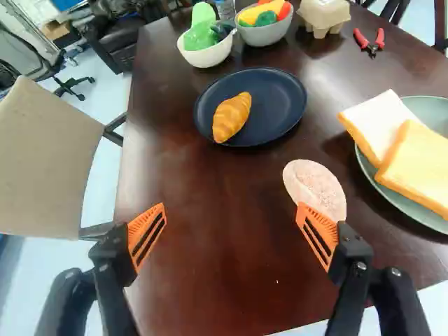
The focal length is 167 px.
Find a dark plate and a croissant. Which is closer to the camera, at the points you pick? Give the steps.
Dark plate: pixel (281, 108), depth ≈ 37.1 cm
Croissant: pixel (231, 116), depth ≈ 32.8 cm
Comparison: 32.8 < 37.1
Answer: croissant
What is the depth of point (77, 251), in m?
1.108
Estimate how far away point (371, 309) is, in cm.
19.7
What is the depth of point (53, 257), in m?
1.121
